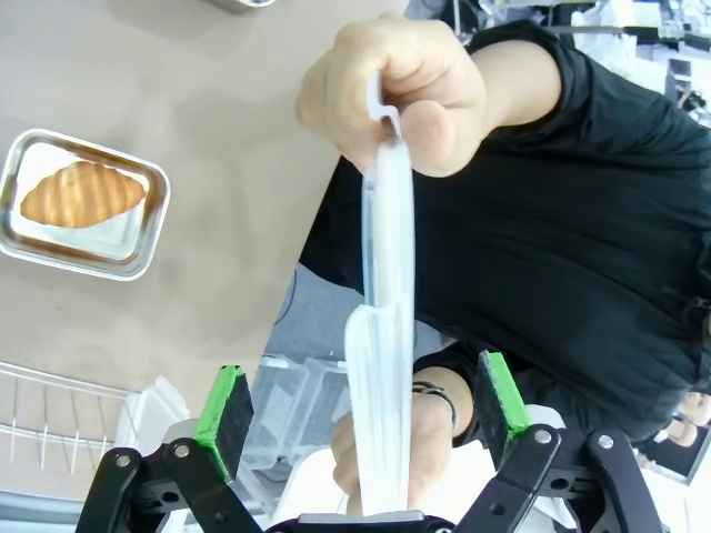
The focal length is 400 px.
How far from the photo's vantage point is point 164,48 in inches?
15.01

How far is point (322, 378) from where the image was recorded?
71.39 inches

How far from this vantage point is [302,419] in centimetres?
179.9

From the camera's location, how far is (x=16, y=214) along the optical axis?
320 mm

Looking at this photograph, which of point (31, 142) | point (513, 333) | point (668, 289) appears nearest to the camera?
point (31, 142)

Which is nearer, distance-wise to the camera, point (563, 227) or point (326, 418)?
point (563, 227)

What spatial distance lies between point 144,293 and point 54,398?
0.19 m

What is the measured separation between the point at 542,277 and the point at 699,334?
20.4 cm

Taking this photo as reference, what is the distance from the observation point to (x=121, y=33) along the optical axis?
341mm

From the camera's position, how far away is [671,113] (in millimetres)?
332

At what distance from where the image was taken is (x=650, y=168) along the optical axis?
0.36 meters

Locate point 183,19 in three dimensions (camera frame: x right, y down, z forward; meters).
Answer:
(-0.203, -0.301, 0.381)

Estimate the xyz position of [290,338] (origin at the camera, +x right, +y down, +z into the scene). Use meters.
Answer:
(-0.282, 0.280, 1.726)

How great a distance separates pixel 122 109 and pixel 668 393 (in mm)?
695

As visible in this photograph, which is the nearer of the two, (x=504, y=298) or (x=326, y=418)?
(x=504, y=298)

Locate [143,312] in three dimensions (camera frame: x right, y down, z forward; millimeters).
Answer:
(-263, 48, 455)

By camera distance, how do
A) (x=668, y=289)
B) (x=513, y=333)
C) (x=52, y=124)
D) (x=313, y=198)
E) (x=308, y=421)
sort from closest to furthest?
(x=52, y=124), (x=668, y=289), (x=513, y=333), (x=313, y=198), (x=308, y=421)

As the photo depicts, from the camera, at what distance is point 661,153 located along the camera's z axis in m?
0.35

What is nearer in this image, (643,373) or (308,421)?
(643,373)

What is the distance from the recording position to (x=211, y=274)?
1.652 ft

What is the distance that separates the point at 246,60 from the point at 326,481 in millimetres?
780

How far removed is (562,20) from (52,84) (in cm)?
258.1

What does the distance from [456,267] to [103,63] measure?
0.49 m
